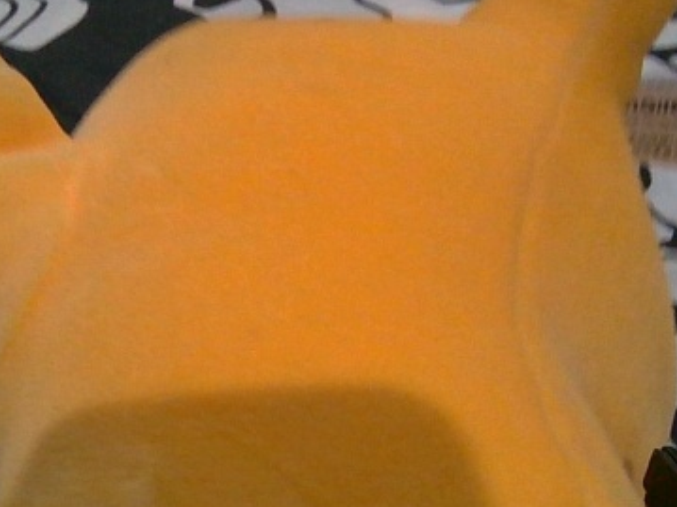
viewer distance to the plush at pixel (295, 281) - 3.5 inches
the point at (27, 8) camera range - 21.5 inches
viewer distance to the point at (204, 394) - 3.1 inches
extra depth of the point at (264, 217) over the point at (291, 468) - 0.9 inches
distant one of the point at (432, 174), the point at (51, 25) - the point at (51, 25)
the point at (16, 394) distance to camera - 3.5 inches
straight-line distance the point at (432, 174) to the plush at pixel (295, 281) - 1.1 inches
